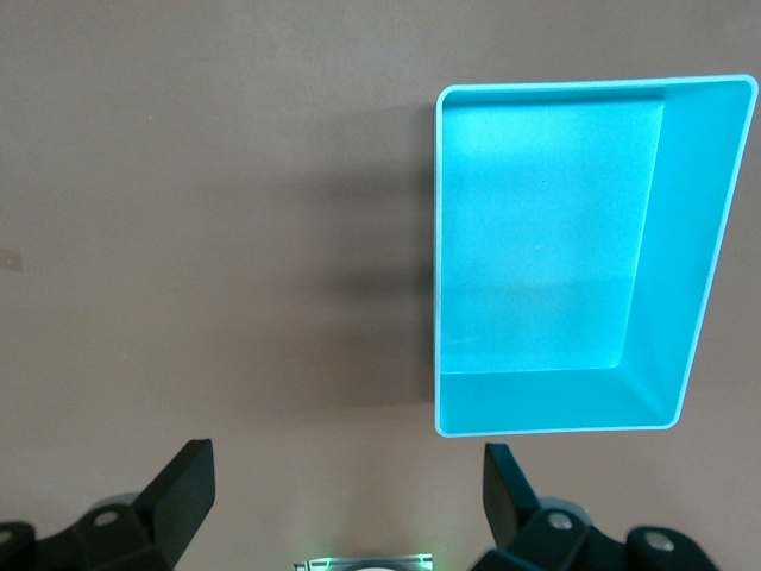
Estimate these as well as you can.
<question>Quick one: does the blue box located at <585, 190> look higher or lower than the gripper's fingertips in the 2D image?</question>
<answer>higher</answer>
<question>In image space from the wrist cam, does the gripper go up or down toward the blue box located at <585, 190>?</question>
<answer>up</answer>
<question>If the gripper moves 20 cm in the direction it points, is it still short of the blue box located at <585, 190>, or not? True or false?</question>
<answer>true</answer>
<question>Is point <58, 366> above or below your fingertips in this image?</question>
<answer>above</answer>
